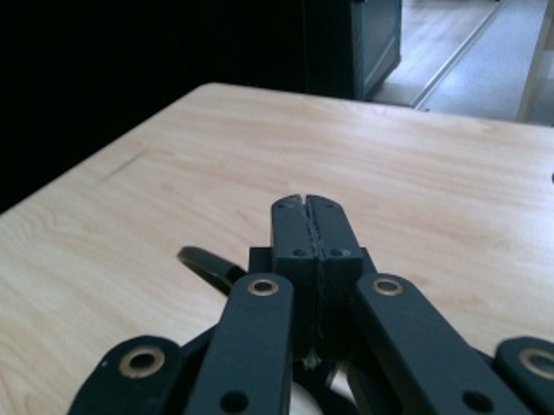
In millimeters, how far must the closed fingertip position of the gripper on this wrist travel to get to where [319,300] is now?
34

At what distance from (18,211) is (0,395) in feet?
0.831

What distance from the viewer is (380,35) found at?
1705mm

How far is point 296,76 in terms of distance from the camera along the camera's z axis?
1419 millimetres

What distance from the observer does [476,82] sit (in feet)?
5.908

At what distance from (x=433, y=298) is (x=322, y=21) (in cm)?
124.4

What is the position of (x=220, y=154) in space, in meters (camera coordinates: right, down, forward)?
(-0.070, -0.066, 0.467)

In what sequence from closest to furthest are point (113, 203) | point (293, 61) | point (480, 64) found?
point (113, 203) → point (293, 61) → point (480, 64)

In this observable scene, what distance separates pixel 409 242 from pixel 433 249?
1.9 cm

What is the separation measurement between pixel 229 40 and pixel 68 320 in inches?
44.24

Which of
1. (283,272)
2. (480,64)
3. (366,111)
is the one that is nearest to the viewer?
(283,272)

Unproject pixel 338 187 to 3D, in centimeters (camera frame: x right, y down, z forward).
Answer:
(6.2, -2.0, 37.9)

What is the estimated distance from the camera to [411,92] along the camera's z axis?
6.008 feet

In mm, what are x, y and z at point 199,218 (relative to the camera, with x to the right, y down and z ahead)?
(-78, 11, 382)

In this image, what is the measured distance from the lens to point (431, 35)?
233.5 cm

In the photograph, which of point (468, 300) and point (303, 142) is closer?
point (468, 300)

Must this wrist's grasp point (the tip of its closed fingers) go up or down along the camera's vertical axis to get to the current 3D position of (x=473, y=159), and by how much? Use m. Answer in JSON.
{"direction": "up", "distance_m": 0.054}

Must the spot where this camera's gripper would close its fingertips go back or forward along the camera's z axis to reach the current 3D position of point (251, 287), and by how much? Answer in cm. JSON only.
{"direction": "back", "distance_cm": 4.2}

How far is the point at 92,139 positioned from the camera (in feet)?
2.983

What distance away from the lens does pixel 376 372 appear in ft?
0.225

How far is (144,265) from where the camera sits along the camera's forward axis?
345 mm

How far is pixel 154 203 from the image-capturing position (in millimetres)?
414

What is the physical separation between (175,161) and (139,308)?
21.9 cm

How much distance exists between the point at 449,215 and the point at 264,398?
31.7cm

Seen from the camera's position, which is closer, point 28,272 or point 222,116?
point 28,272

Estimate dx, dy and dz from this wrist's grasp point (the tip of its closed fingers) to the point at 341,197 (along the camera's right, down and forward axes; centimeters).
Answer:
(5.5, -1.6, 25.4)

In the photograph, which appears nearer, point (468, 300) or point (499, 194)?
point (468, 300)
